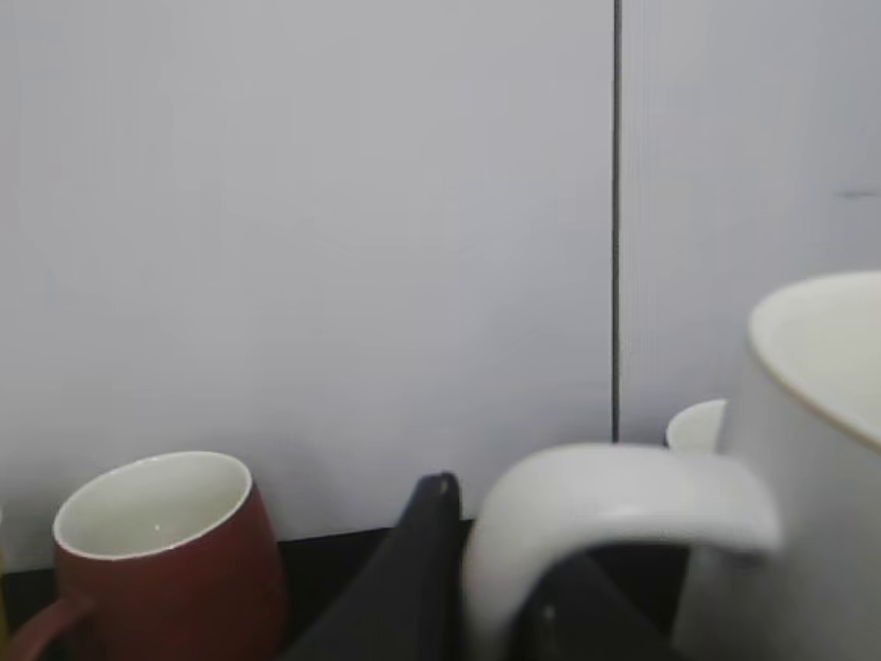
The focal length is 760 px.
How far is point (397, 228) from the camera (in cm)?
39.6
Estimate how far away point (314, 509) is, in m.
0.450
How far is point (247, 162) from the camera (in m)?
0.375
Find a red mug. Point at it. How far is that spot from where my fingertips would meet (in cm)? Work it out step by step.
Where the fingertips would meet: at (473, 529), depth: about 12.0 cm
Red mug: at (155, 581), depth: about 28.7 cm
Ahead = object depth - fingertip depth = 28.7 - 12.0 = 16.7 cm
Right of the fingertips: about -11.6 cm
Down from the fingertips: about 6.3 cm
Total distance = sqrt(ahead^2 + right^2 + down^2) = sqrt(16.7^2 + (-11.6)^2 + 6.3^2) = 21.3 cm
